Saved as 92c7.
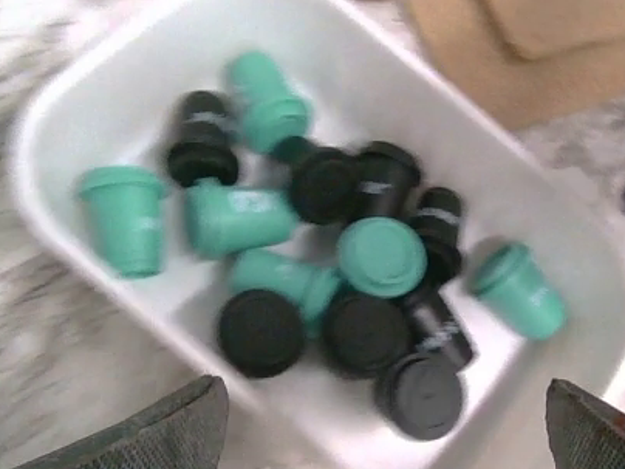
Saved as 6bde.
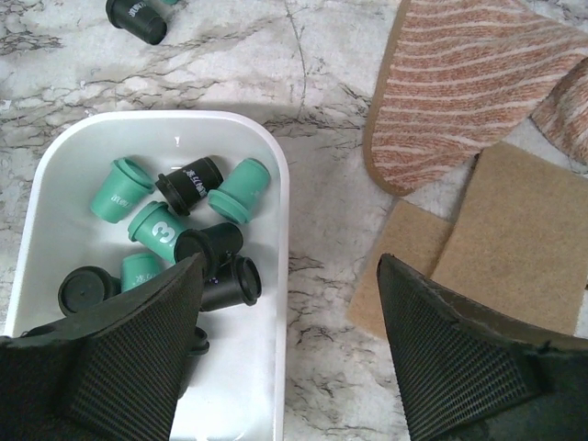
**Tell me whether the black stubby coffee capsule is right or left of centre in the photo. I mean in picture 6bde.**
Left

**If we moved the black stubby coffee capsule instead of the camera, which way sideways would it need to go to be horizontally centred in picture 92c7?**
Right

